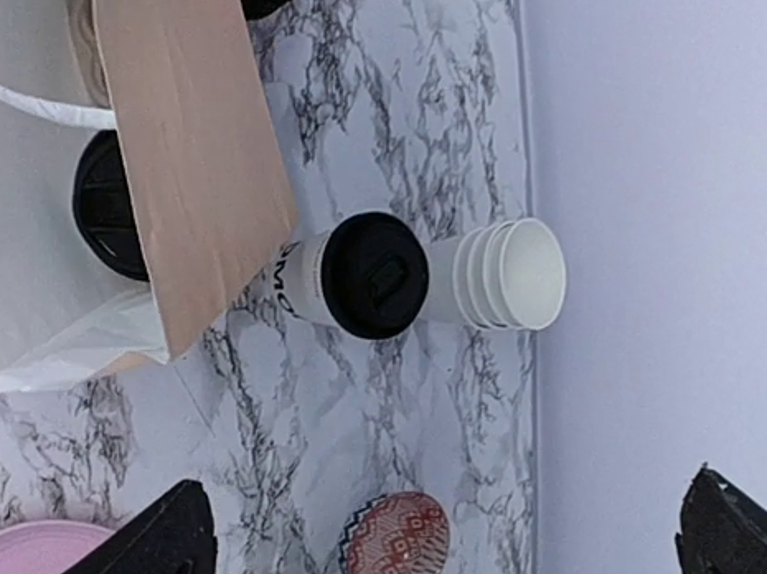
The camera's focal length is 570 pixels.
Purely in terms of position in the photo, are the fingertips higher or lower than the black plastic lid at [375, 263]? The fingertips are lower in the photo.
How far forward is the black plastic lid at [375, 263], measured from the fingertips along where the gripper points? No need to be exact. About 27 cm along the axis.
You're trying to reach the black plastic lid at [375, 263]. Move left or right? My answer: left.
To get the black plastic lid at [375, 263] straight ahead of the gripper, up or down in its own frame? It's down in the gripper's frame.
